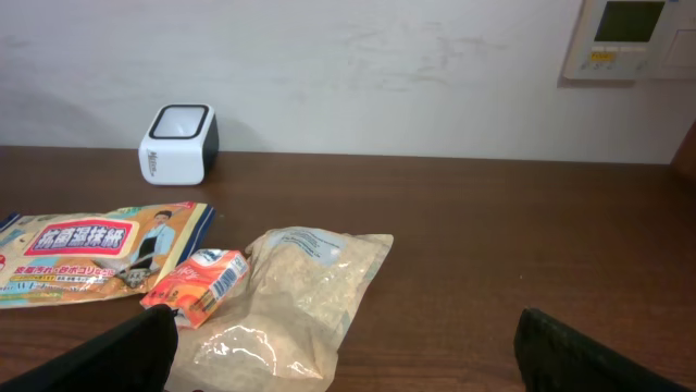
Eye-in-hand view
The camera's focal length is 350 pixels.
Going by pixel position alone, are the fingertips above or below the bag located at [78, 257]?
Below.

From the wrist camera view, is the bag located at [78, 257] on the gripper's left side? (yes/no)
Yes.

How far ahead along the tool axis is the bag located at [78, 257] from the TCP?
19.9 cm.

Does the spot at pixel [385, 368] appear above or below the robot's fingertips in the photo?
Below.

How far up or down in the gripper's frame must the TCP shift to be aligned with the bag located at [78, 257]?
11.8 cm down.

